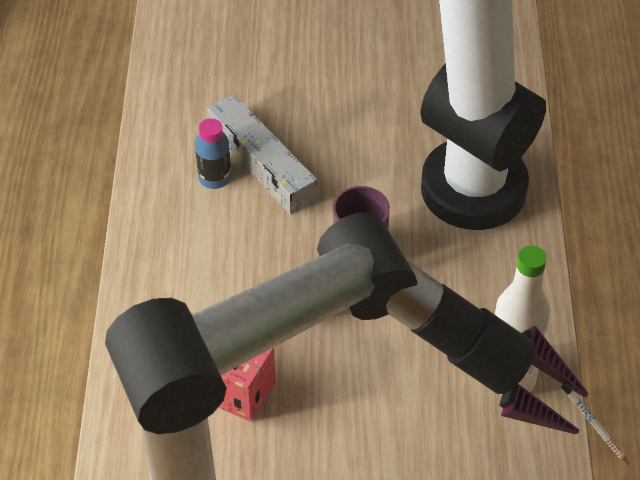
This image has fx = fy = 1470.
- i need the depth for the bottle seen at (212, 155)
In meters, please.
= 1.88
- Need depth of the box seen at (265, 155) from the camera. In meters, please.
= 1.92
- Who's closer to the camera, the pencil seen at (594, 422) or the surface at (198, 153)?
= pencil seen at (594, 422)
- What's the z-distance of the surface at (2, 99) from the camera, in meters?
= 3.27
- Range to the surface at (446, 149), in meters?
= 1.87
